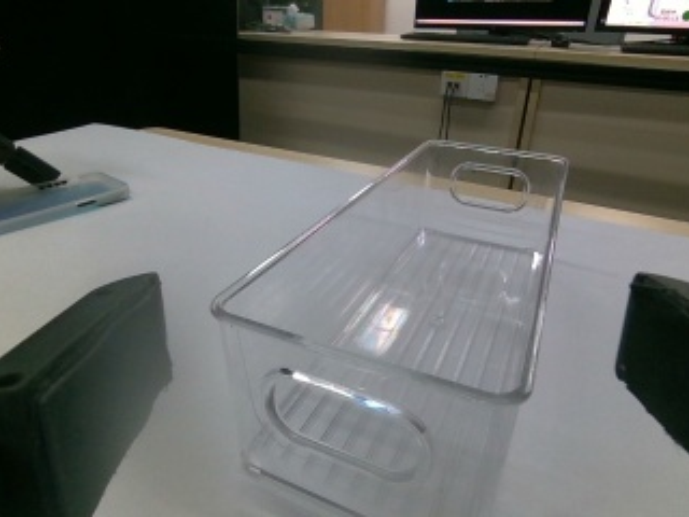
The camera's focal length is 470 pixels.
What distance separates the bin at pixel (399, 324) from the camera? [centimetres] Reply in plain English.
Depth: 27.1 cm.
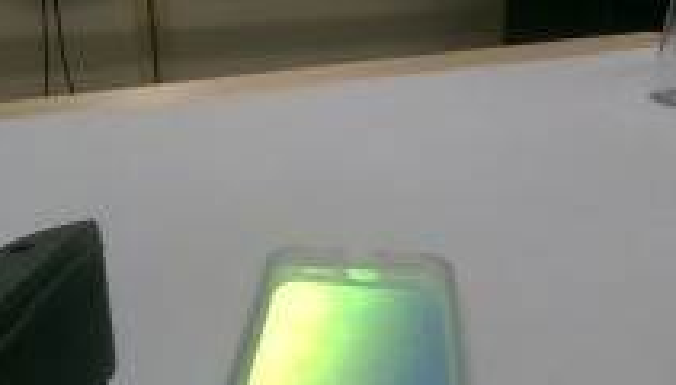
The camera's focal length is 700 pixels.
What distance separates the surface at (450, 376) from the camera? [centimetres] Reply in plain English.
Depth: 23.4 cm.
